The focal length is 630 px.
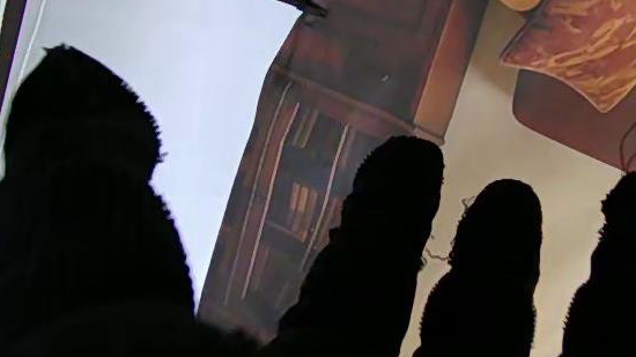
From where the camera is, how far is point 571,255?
0.830 meters

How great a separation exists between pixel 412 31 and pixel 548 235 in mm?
353

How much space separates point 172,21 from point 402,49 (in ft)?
1.291

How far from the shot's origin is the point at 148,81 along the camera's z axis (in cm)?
106.4

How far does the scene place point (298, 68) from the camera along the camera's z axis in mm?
1052

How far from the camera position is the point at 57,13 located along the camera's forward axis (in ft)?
3.113

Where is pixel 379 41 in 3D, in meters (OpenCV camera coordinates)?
(0.098, -0.215, 0.961)

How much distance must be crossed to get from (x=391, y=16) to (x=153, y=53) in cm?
40.2

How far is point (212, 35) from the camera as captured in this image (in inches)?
42.80

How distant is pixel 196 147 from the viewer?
113.5 cm

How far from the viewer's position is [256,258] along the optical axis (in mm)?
1109

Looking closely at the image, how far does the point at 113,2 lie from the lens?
99.5cm

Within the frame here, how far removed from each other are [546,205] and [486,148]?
131mm

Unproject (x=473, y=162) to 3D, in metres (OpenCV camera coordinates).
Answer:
(0.241, -0.027, 0.956)

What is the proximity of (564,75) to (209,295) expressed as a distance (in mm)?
714

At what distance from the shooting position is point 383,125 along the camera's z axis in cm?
96.3

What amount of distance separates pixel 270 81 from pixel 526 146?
44.8 cm

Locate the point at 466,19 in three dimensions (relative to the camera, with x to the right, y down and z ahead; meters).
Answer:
(0.220, -0.236, 0.899)
